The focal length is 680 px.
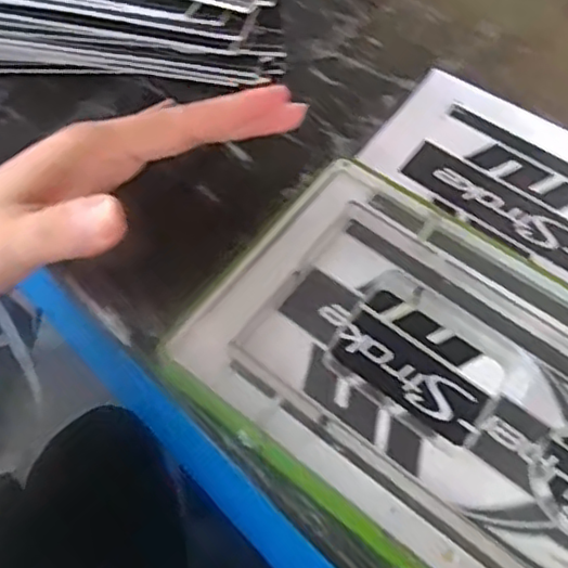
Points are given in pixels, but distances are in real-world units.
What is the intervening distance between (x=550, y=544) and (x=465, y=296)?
0.310 feet

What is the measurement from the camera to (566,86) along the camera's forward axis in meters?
0.40

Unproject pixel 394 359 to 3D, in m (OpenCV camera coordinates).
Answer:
(0.046, 0.031, 0.304)

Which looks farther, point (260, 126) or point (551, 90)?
point (551, 90)

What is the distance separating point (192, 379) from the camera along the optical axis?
0.27m

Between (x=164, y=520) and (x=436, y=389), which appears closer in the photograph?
(x=436, y=389)

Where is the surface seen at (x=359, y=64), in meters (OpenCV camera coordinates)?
(0.045, -0.131, 0.396)

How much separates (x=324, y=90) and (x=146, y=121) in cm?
14.7

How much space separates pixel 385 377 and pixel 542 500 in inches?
2.73

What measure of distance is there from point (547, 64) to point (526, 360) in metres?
0.20

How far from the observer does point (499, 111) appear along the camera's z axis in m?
0.38

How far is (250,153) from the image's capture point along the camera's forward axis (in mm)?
358

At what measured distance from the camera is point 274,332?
0.29m

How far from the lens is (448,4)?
17.00 inches

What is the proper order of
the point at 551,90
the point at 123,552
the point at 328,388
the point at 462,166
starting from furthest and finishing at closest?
1. the point at 123,552
2. the point at 551,90
3. the point at 462,166
4. the point at 328,388

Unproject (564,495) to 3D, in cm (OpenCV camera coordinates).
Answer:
(10.5, 7.8, 28.5)

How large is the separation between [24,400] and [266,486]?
736mm

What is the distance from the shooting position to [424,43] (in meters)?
0.41

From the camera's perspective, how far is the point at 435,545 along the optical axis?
260 mm

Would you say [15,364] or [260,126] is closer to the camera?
[260,126]

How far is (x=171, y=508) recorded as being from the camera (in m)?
0.83

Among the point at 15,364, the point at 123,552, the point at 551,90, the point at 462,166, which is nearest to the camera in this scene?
the point at 462,166
